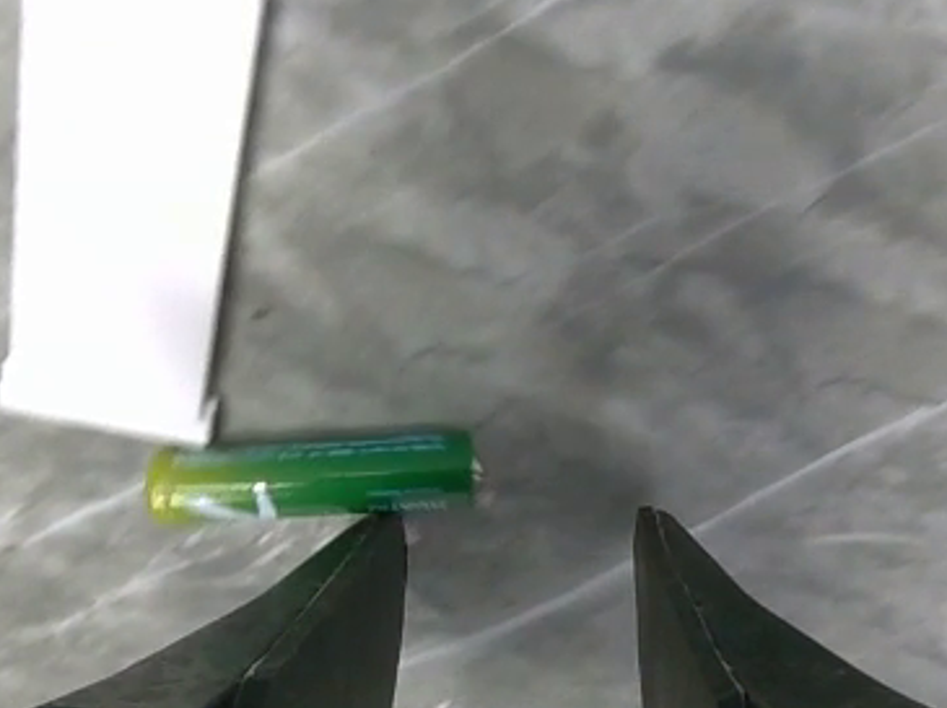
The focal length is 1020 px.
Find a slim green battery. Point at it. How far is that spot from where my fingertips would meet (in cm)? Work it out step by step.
Where the fingertips would meet: at (515, 531), depth: about 14.9 cm
Slim green battery: at (403, 473), depth: about 13.8 cm
Ahead = object depth - fingertip depth = 13.8 - 14.9 = -1.1 cm
Right of the fingertips: about -1.5 cm
Down from the fingertips: about -0.9 cm
Total distance = sqrt(ahead^2 + right^2 + down^2) = sqrt((-1.1)^2 + (-1.5)^2 + (-0.9)^2) = 2.1 cm
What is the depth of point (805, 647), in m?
0.09
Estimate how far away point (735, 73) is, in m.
0.12
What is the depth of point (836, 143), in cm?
12.5
